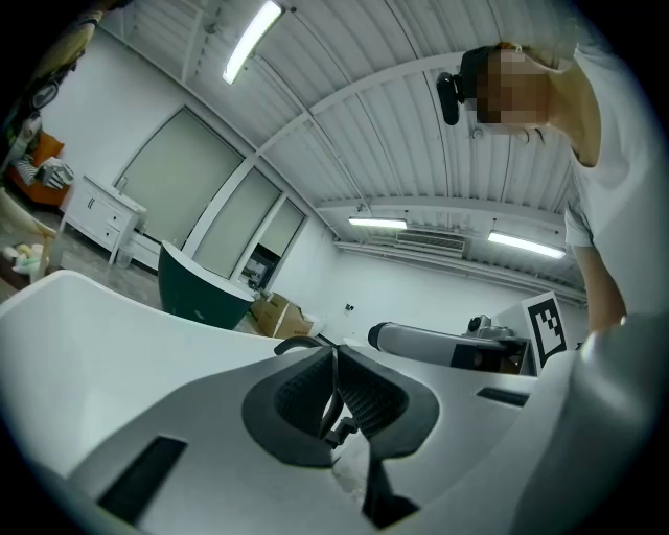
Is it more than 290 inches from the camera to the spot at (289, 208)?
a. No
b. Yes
a.
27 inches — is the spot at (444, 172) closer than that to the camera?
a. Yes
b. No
b.
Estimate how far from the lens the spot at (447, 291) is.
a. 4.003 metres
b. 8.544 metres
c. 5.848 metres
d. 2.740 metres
d.
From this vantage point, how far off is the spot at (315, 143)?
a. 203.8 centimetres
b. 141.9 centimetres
a.
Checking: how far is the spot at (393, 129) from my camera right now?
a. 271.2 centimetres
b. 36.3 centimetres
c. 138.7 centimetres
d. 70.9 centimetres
c.
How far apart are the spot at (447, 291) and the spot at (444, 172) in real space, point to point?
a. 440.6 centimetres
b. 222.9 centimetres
b.
